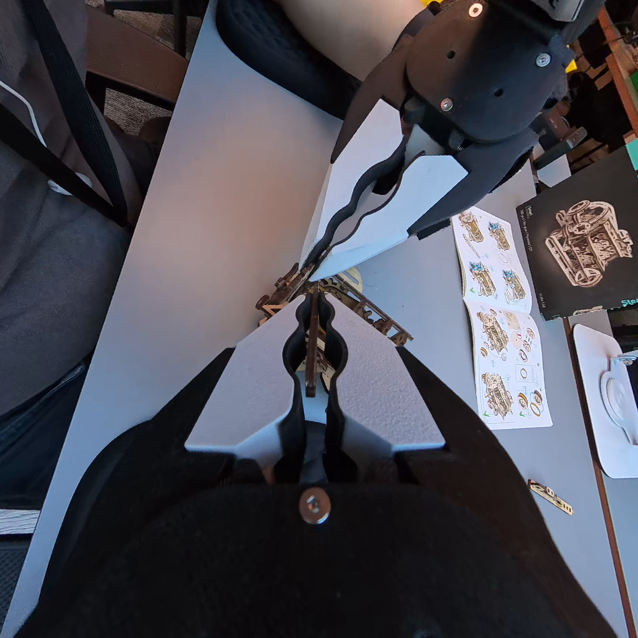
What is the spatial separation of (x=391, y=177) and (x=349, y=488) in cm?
18.6

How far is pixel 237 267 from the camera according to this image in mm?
216

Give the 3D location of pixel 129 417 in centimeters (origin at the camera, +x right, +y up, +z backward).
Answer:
(-11.6, -6.0, -16.3)

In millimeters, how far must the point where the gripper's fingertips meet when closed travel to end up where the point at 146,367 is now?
121

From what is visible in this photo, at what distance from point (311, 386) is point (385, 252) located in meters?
0.23

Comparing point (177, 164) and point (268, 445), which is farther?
point (177, 164)

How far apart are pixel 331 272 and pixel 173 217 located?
13.4 centimetres

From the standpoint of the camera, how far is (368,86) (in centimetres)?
14.7

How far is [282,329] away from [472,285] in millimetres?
316

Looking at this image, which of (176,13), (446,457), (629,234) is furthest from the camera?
(176,13)

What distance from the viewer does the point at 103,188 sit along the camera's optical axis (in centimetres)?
19.0

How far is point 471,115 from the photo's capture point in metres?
0.13

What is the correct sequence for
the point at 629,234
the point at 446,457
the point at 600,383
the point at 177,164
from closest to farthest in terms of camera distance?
1. the point at 446,457
2. the point at 177,164
3. the point at 629,234
4. the point at 600,383

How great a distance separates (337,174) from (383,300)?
0.15 m

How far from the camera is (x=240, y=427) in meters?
0.07

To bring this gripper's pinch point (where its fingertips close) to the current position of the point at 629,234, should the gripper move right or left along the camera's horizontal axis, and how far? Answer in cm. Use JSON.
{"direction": "right", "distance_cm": 38.3}

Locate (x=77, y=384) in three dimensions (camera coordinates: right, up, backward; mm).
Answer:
(-223, -60, -248)

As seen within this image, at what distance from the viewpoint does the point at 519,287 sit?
38.5 centimetres

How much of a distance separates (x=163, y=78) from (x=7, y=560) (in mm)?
515

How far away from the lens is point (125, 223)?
0.20m

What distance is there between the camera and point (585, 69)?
1.94 meters

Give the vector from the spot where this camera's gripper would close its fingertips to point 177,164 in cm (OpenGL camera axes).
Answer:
(-11.2, 11.0, -6.1)

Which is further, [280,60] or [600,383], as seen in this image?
[600,383]

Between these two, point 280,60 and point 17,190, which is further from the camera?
point 280,60

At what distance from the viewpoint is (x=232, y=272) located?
0.21 metres

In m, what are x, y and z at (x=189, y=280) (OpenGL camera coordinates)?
(-0.095, 0.029, -0.198)

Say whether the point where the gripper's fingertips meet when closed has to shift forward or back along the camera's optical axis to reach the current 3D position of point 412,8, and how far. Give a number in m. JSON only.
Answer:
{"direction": "forward", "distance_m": 0.054}
